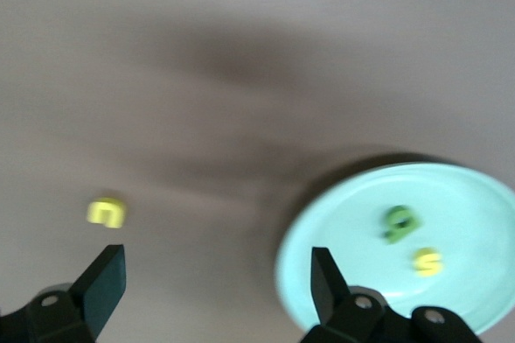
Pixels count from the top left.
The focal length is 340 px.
**Question:** Tell me whether the green plate located at (476, 203) is left or right of the end effector.
**Answer:** For the green plate located at (476, 203), it's right.

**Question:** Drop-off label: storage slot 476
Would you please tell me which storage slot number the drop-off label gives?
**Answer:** The drop-off label gives storage slot 476.

**Question:** Tell me how much farther the gripper must advance to line up with the green plate located at (476, 203).
**Answer:** Around 3.9 inches forward.

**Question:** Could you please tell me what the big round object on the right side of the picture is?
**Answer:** It appears to be a plate.

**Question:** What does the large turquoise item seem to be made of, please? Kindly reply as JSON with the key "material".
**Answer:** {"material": "plastic"}

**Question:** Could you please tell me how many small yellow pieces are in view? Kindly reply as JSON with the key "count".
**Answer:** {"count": 2}

